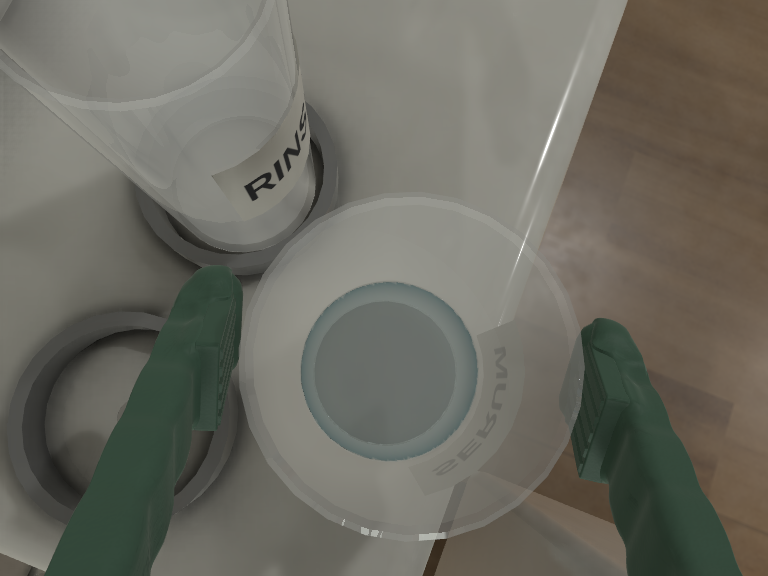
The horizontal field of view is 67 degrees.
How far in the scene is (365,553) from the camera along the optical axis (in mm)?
259

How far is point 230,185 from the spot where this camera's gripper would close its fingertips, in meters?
0.076

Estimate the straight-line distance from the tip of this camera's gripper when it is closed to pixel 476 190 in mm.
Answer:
136

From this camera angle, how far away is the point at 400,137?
292 millimetres

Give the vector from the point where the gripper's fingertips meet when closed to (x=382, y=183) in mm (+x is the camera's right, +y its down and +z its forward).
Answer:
(-7, -68, 111)

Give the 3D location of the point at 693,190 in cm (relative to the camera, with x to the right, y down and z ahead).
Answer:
(58.2, -18.3, 109.7)

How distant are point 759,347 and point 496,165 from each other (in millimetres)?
998

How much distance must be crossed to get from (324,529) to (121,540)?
0.189m

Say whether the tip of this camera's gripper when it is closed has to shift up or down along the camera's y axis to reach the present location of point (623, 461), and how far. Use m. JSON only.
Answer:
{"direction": "down", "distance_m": 0.022}

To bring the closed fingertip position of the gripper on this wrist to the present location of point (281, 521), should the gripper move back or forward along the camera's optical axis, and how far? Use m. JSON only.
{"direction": "forward", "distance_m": 0.083}

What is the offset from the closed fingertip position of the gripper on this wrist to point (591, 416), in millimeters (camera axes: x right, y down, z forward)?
(45, 15, -31)

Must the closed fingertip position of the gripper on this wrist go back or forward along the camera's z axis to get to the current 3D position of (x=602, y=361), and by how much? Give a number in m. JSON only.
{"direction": "back", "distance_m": 0.021}

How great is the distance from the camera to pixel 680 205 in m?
1.091

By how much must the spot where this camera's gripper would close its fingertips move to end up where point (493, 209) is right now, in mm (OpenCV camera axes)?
(47, -55, 112)

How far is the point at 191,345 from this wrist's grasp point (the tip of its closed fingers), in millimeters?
66

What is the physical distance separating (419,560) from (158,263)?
0.601ft

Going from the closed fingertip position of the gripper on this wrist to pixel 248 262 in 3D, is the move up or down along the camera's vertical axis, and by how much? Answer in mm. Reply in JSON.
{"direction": "up", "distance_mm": 28}

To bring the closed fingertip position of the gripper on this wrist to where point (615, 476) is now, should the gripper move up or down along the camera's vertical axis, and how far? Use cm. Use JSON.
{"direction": "down", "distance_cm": 2.7}

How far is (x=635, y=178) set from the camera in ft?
3.595

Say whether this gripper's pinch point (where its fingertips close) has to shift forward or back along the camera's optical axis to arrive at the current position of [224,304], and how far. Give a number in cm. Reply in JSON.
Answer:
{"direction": "back", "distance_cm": 2.1}
